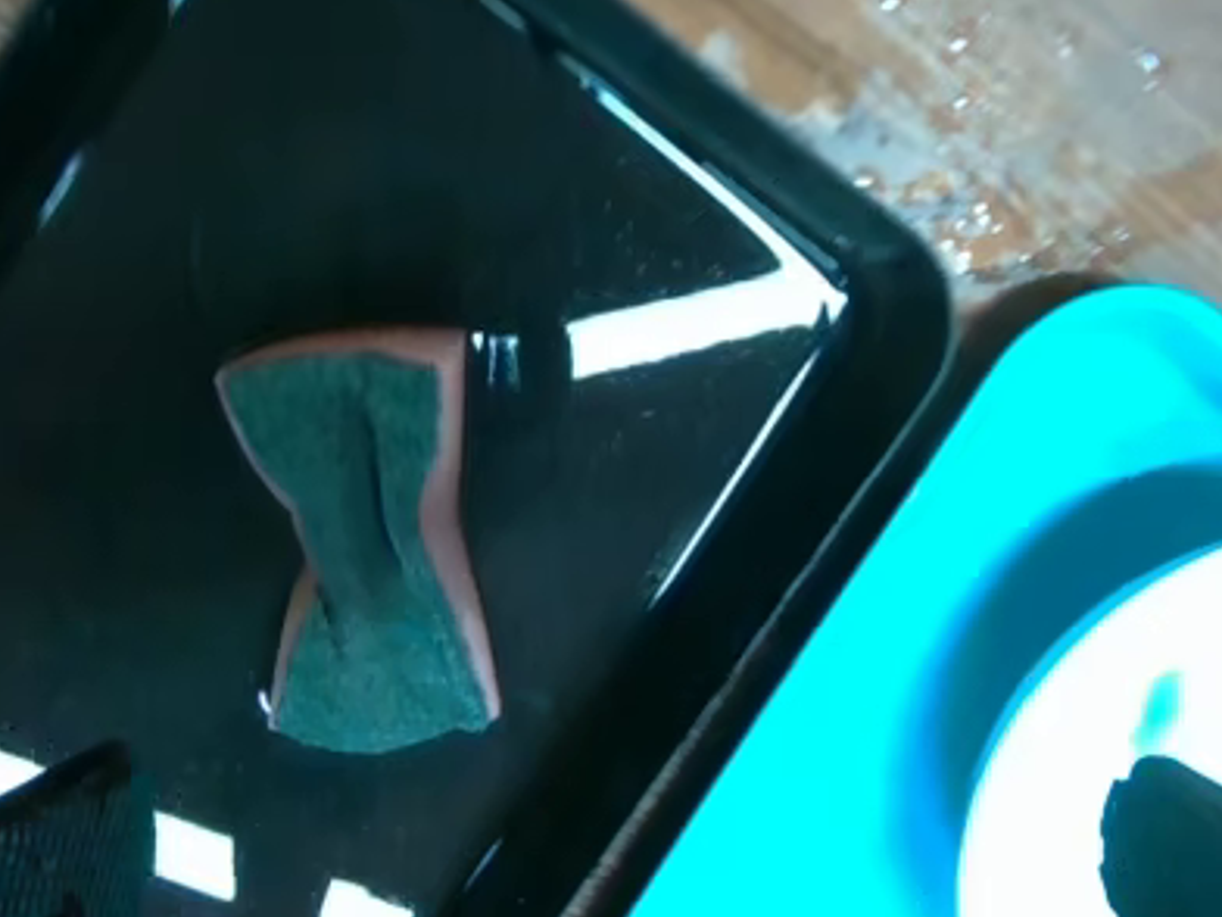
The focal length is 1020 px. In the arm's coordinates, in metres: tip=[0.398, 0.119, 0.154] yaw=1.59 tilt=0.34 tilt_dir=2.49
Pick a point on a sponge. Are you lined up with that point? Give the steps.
Sponge: pixel (341, 397)
Spot straight below the gripper: (487, 459)
Offset right in the picture ≈ -0.033 m
Offset up in the picture ≈ 0.020 m
Picture right, in the arm's axes = (cos(yaw), sin(yaw)) = (cos(1.59), sin(1.59)) = (-0.019, 1.000)
Picture up, in the arm's axes = (-sin(yaw), cos(yaw)) = (-1.000, -0.019)
Move = offset right × picture right + offset up × picture up = -0.033 × (-0.019, 1.000) + 0.020 × (-1.000, -0.019) = (-0.019, -0.033) m
Target = tip + move = (0.398, 0.119) + (-0.019, -0.033) = (0.379, 0.086) m
Length of the move = √((-0.019)² + (-0.033)²) = 0.038 m
Lined up (within 0.02 m)? 0.038 ≥ 0.02, so no
